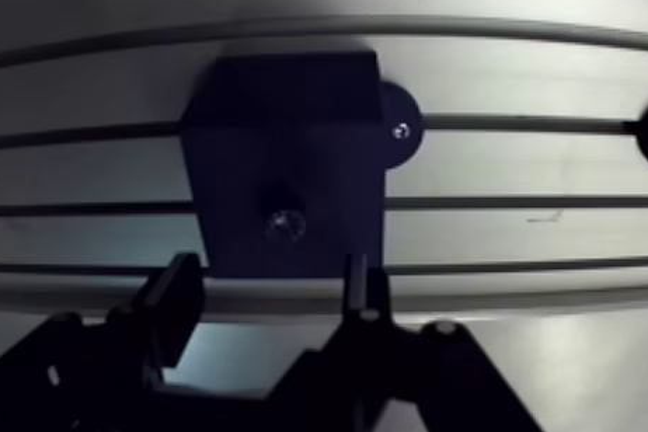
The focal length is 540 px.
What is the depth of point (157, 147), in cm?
26.5
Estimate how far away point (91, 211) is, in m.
0.293
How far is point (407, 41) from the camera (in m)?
0.234
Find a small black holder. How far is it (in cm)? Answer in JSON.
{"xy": [299, 126], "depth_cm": 18.5}
